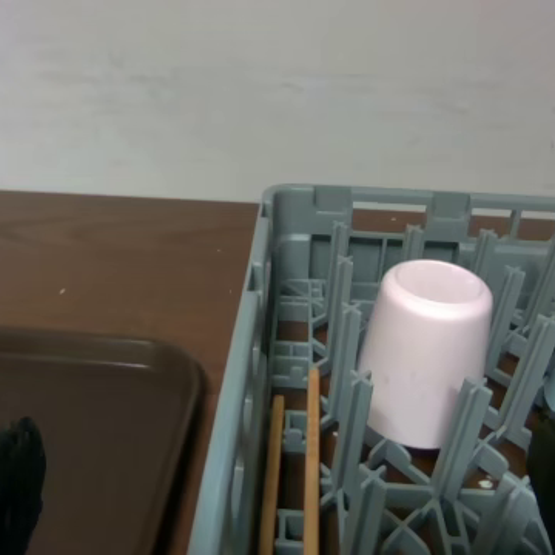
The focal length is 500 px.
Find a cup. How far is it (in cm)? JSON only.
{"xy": [424, 346], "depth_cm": 24.3}
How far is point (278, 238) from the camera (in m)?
0.40
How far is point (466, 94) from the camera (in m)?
0.53
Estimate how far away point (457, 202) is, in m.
0.39
